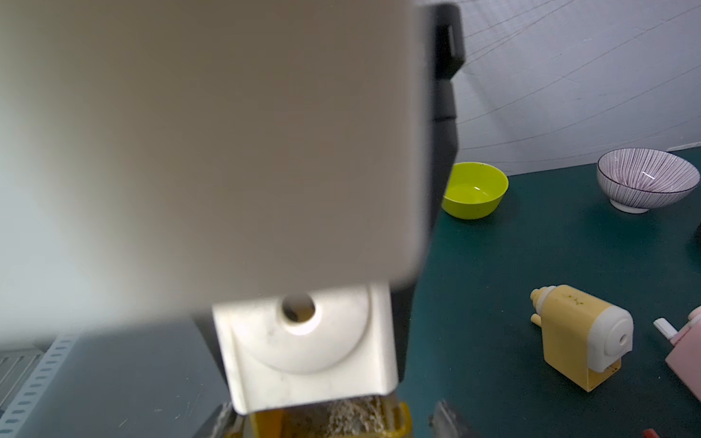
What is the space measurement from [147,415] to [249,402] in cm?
41.9

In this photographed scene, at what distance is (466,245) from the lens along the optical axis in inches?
20.60

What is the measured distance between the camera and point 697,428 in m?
0.31

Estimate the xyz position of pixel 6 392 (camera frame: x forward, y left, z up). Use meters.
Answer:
(0.412, 0.485, -0.228)

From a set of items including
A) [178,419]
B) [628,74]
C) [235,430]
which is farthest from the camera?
[628,74]

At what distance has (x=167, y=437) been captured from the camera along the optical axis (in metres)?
0.35

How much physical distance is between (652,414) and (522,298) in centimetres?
15.5

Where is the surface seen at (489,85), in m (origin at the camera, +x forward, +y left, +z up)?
(0.556, -0.226, 0.203)

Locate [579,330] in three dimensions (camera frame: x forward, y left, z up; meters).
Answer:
(0.311, -0.214, -0.099)

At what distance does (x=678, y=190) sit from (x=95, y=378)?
86.7cm

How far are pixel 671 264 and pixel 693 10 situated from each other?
0.35 meters

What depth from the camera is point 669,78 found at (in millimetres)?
556

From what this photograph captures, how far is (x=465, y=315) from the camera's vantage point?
42.8 cm

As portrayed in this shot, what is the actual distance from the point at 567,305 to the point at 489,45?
38.3 centimetres

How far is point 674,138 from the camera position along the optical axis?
0.61 meters

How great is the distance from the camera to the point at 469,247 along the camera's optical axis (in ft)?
1.70

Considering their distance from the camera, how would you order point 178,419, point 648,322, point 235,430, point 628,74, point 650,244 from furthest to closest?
point 628,74 → point 650,244 → point 648,322 → point 178,419 → point 235,430

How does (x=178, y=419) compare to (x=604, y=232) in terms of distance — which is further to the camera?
(x=604, y=232)

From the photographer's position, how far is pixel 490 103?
1.876 ft

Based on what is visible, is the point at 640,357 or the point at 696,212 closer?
the point at 640,357

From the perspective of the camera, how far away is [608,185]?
504 mm

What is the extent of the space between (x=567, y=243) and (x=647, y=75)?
0.29m
